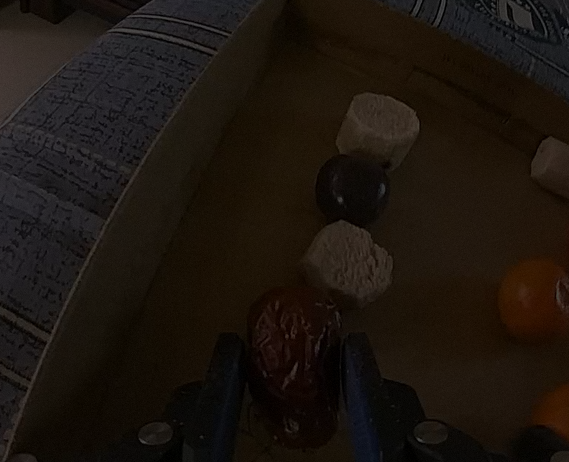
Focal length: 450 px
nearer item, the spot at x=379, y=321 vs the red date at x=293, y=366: The red date at x=293, y=366
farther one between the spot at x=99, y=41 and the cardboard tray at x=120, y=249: The spot at x=99, y=41
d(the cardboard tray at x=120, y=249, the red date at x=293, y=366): 5.3 centimeters
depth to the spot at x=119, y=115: 16.0 centimeters
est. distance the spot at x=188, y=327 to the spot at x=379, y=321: 6.3 centimeters
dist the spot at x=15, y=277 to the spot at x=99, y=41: 12.0 centimeters
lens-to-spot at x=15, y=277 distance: 12.3 centimeters
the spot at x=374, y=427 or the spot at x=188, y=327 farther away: The spot at x=188, y=327
